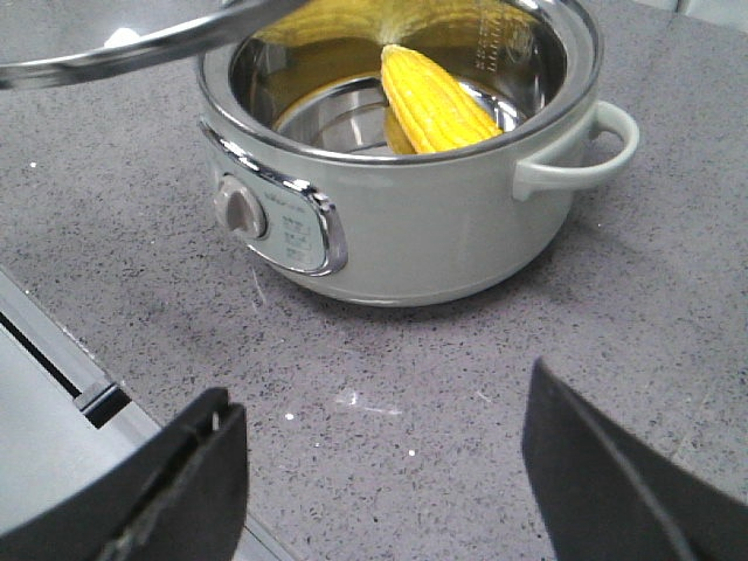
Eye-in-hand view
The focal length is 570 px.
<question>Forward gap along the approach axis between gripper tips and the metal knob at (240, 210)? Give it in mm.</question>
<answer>218 millimeters.</answer>
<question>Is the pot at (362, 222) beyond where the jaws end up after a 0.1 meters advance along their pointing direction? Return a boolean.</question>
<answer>True</answer>
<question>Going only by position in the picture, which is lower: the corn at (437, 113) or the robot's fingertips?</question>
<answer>The robot's fingertips.</answer>
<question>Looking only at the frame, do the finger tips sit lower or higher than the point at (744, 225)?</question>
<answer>Lower.</answer>
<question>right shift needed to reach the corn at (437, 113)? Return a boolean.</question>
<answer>True</answer>
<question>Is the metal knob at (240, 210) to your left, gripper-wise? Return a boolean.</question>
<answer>True</answer>
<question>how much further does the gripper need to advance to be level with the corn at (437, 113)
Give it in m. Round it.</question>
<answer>0.28 meters.</answer>
